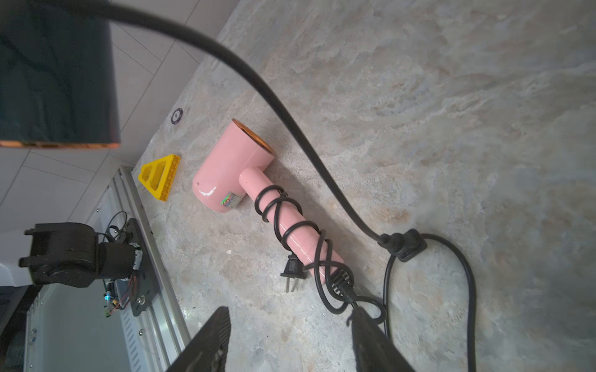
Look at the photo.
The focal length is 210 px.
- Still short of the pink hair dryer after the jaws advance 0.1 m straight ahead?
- Yep
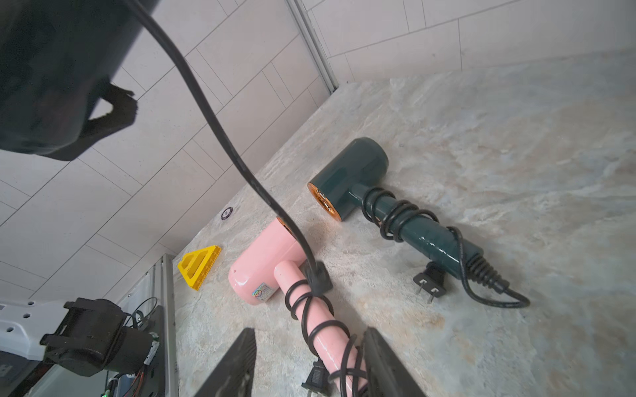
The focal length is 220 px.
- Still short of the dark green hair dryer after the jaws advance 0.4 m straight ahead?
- Nope
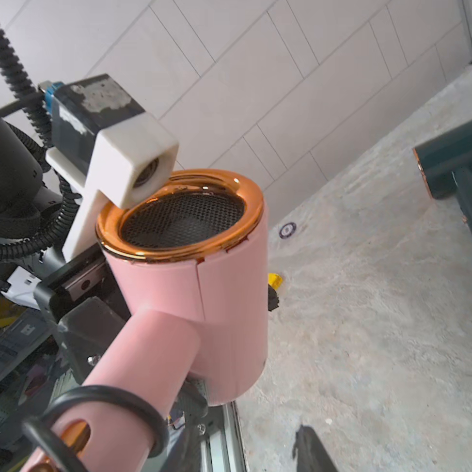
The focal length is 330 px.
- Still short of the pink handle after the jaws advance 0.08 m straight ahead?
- Nope
